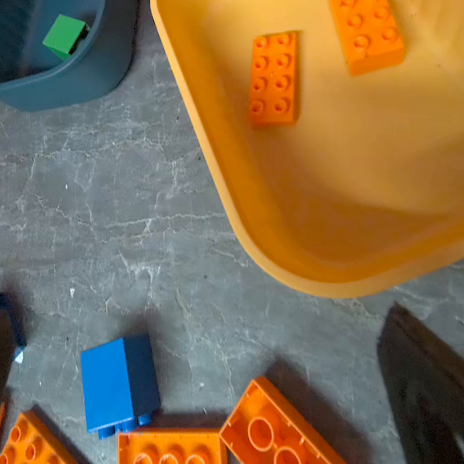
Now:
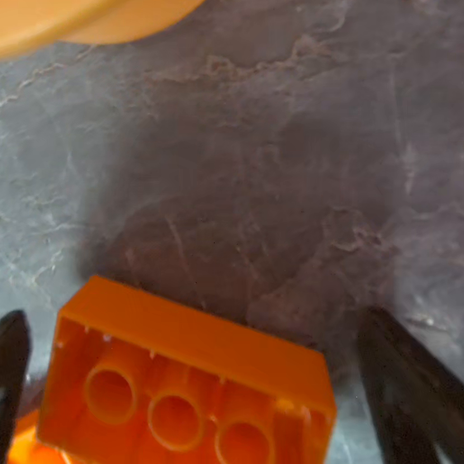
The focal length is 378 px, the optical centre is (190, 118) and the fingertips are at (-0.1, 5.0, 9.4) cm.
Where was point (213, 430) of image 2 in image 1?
out of view
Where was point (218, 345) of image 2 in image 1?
[317, 442]
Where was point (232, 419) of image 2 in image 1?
out of view
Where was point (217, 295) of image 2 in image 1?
[320, 421]
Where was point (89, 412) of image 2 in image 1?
[247, 437]
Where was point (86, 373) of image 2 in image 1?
[252, 416]
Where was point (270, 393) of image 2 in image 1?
out of view
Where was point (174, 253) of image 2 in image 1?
[304, 386]
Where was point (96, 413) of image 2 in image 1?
[251, 440]
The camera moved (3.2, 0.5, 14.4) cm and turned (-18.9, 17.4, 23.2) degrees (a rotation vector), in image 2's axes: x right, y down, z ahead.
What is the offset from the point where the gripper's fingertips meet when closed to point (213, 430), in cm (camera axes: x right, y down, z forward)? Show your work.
Same point in image 1: out of view, so can't triangulate
Estimated depth ≈ 8.5 cm
Right of the camera ≈ 0.5 cm
Down from the camera ≈ 6.6 cm
Offset = (right, down, depth) - fingertips = (0.5, 6.6, 8.5) - (-0.1, 5.0, 9.4) = (0.6, 1.6, -0.9) cm
Between the fingers? yes
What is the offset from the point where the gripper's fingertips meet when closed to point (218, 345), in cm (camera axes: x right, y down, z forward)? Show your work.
Same point in image 1: (317, 442)
Lens distortion: small, but non-square pixels can throw off triangulation
Estimated depth ≈ 9.0 cm
Right of the camera ≈ 0.7 cm
Down from the camera ≈ 5.0 cm
Offset = (right, down, depth) - fingertips = (0.7, 5.0, 9.0) - (-0.1, 5.0, 9.4) = (0.8, 0.0, -0.4) cm
Between the fingers? yes
